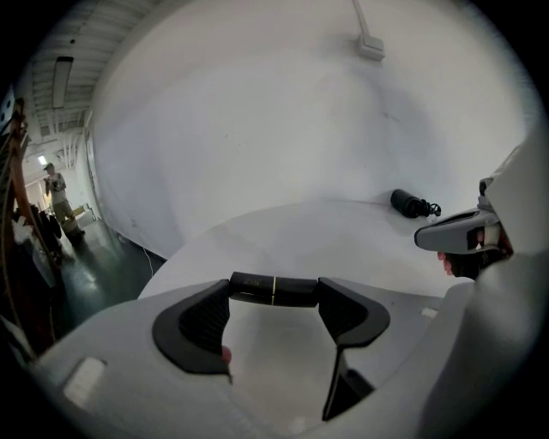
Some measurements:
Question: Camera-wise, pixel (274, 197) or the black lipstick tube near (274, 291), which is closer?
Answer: The black lipstick tube near (274, 291) sits closer.

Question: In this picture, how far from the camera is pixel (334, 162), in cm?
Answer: I'd estimate 38.8 centimeters.

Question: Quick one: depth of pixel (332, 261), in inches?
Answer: The camera is 6.7 inches from pixel (332, 261).

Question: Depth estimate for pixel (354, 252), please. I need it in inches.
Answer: Estimated at 7.2 inches.

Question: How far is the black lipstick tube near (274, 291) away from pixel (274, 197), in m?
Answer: 0.419 meters

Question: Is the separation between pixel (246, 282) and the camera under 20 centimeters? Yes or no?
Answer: Yes.

